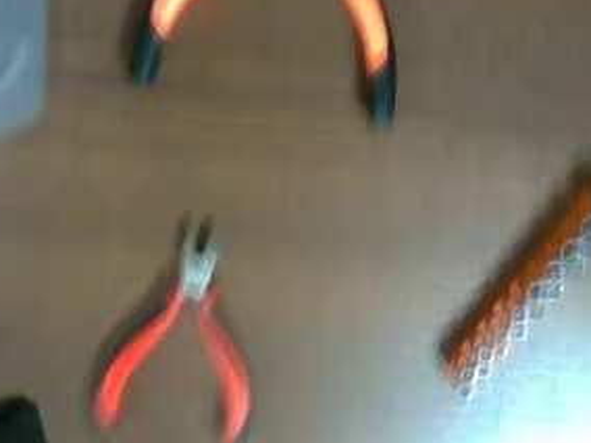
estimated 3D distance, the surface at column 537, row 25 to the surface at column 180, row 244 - 19.7 cm
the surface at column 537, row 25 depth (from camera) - 30.2 cm
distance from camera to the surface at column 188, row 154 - 31.6 cm
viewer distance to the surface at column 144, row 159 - 31.7 cm
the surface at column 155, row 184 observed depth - 31.9 cm
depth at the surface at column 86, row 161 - 31.7 cm
